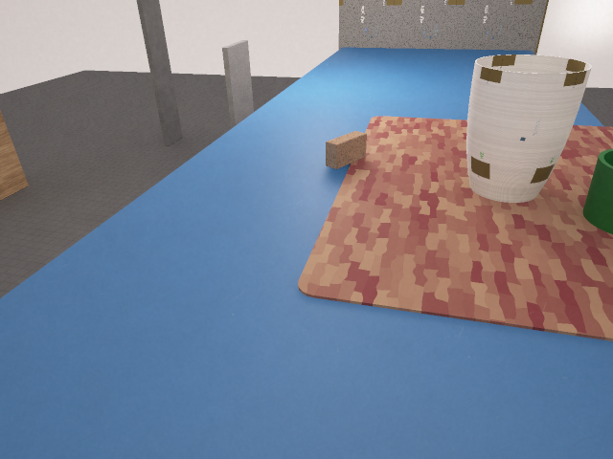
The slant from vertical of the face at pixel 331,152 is 0°.
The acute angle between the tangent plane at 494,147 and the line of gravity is 6°.
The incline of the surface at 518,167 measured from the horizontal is 81°.
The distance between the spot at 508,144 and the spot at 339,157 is 18.9 centimeters.
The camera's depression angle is 30°.
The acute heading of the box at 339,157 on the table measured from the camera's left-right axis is 45°.
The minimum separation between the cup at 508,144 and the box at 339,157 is 12.6 centimeters.
